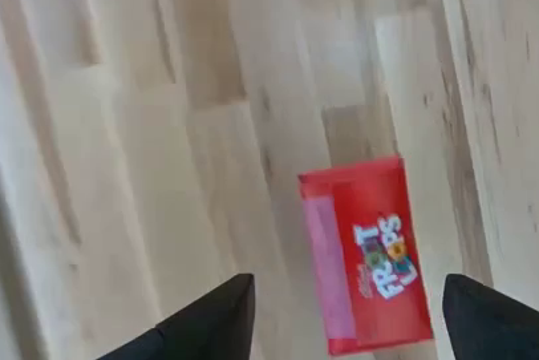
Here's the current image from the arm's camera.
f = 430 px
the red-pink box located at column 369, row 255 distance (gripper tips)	5 centimeters
